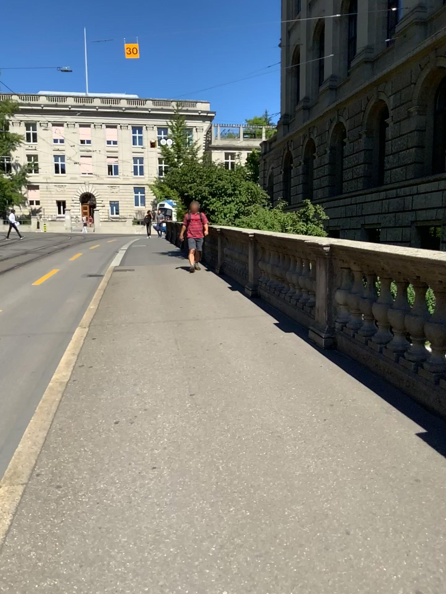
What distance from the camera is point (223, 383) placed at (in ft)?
13.5

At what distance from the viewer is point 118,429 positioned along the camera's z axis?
3.28m

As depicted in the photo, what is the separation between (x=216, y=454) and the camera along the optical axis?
2920 mm

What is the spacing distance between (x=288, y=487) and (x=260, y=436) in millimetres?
616

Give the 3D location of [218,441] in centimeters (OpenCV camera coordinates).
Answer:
(-4, 92, 310)

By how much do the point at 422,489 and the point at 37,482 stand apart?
201 centimetres

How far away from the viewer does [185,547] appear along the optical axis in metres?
2.12

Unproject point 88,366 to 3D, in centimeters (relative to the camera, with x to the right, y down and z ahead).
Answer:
(-125, 66, 457)

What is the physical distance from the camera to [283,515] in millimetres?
2316

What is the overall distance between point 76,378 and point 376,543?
115 inches

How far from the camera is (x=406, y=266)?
12.0 ft

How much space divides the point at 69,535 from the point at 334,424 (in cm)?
178

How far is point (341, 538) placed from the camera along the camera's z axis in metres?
2.14

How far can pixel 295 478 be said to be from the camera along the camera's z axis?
2629 mm

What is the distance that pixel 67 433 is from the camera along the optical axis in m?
3.24

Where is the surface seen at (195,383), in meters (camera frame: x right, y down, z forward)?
(-0.24, 0.73, 4.12)

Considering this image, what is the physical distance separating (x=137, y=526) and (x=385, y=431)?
1660mm

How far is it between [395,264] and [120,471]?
2.47 metres
